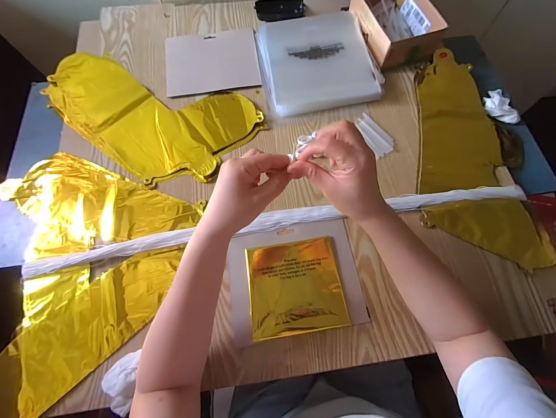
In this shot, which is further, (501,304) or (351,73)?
(351,73)

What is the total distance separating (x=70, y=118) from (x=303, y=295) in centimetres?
55.8

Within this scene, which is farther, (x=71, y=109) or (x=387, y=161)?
(x=71, y=109)

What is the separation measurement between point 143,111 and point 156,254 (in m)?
0.293

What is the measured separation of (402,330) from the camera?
399 mm

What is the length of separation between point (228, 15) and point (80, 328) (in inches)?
27.21

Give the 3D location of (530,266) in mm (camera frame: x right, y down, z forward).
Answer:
(397, 89, 419)

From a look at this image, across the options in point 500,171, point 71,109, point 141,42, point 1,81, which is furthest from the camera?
point 1,81

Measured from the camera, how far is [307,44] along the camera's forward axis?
56.1cm

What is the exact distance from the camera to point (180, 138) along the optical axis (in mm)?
519

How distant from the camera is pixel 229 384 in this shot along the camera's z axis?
1.257 feet

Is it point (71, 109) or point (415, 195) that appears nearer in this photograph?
point (415, 195)

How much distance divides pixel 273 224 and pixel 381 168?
0.220 m

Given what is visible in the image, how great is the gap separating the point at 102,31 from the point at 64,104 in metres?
0.212

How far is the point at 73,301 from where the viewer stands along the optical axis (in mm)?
429

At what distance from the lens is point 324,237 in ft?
1.435

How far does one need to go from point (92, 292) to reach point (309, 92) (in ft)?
1.656

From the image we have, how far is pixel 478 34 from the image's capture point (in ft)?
2.531

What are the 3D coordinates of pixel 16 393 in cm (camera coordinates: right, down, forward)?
(-36.0, 25.4, 40.4)

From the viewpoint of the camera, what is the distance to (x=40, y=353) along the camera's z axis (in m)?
0.409

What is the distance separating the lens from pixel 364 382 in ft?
1.644

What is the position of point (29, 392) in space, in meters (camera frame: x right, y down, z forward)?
(-0.339, 0.249, 0.399)

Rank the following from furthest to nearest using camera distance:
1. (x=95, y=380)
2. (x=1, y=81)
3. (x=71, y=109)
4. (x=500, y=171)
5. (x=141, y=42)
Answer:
1. (x=1, y=81)
2. (x=141, y=42)
3. (x=71, y=109)
4. (x=500, y=171)
5. (x=95, y=380)
